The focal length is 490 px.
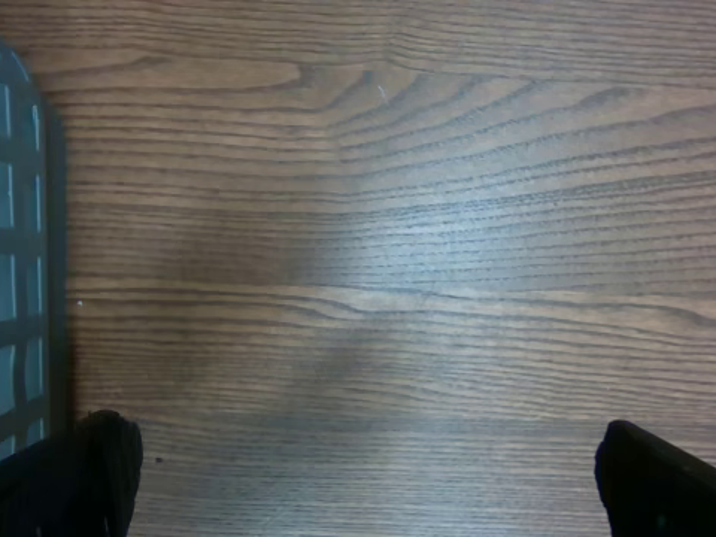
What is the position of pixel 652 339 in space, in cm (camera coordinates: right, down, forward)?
(16.9, 4.1, 27.3)

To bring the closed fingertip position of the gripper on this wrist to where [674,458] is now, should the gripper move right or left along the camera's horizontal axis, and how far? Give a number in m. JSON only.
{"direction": "right", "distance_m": 0.050}

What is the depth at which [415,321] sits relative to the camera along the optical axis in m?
0.269

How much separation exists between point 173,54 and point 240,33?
38 mm

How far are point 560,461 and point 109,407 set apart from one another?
0.252 meters

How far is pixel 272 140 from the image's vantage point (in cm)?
26.6

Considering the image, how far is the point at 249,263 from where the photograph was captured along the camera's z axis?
0.872ft

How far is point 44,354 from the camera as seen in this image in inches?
8.62

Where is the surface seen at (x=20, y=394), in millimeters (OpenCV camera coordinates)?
(-138, 51, 197)

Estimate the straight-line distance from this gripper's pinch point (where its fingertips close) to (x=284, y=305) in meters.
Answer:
0.176

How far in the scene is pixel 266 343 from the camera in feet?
0.872

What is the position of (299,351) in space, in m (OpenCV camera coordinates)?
(-0.032, 0.045, 0.266)

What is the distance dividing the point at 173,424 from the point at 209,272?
0.085m

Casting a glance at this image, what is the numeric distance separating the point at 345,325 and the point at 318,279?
0.096ft

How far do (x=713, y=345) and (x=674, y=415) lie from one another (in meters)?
0.046

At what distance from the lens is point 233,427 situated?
265mm

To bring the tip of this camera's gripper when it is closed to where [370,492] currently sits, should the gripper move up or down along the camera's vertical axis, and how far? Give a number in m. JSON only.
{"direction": "down", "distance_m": 0.091}

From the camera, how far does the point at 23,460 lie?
0.071m

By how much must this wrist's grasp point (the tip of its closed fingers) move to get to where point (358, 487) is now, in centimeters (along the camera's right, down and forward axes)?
(0.0, 8.7, 17.2)

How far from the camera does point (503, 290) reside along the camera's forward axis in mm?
270

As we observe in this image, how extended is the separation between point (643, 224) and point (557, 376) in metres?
0.100

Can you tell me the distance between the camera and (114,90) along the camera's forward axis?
26.4cm
